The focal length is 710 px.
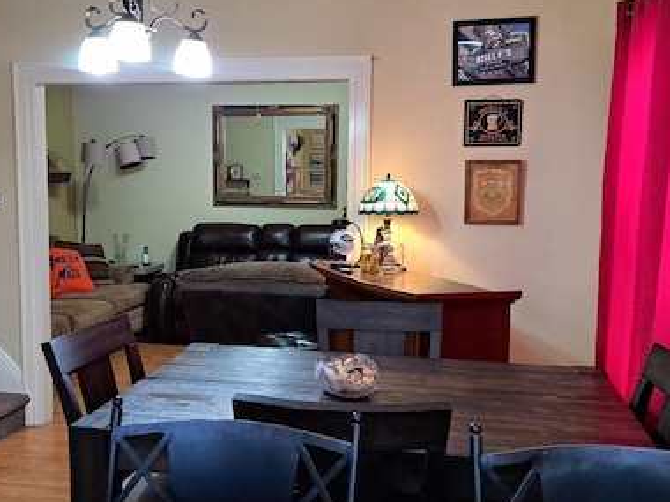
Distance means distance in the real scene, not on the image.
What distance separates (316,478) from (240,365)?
110 centimetres

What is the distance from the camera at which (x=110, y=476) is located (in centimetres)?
147

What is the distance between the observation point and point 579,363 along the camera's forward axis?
374cm

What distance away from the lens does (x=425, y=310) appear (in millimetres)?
2763

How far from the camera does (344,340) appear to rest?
2968 millimetres

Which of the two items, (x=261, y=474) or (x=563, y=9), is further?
(x=563, y=9)

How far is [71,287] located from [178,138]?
233 cm

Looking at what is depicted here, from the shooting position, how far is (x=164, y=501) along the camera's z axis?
145 centimetres

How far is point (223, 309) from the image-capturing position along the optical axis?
560 centimetres

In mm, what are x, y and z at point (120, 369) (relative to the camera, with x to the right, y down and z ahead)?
(-1607, 884, 5260)

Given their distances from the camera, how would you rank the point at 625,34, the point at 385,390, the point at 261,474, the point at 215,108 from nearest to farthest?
the point at 261,474
the point at 385,390
the point at 625,34
the point at 215,108

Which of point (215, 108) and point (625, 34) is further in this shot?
point (215, 108)

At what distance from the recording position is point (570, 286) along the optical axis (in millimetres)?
3715

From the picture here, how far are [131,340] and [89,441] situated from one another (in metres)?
0.75

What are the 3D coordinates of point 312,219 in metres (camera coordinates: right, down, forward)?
(-0.24, -0.33, 7.46)

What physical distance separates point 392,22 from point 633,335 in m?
2.02

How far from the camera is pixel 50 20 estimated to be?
387 cm

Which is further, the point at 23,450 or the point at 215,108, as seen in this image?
the point at 215,108

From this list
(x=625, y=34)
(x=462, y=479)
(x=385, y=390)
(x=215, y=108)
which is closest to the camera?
(x=462, y=479)

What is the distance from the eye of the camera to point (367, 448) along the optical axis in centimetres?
160

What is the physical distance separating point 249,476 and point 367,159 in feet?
8.40

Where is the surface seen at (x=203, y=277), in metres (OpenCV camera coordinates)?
(-1.12, 0.22, 6.00)

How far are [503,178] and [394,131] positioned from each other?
61cm
